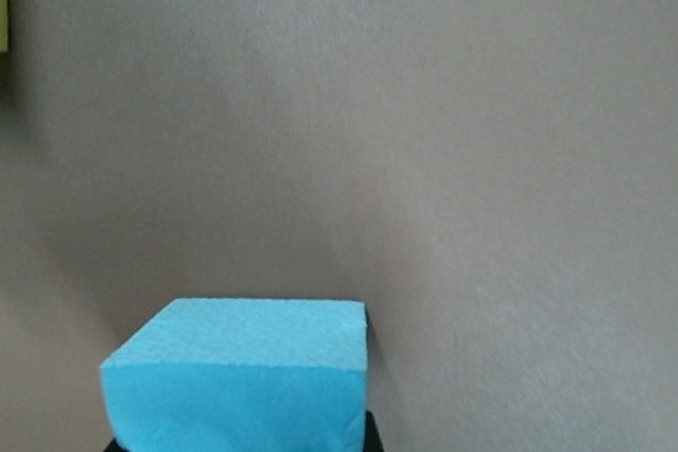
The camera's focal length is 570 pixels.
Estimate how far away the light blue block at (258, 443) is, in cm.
13.2
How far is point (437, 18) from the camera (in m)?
0.163
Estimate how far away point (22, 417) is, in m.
0.200
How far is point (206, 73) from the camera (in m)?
0.174
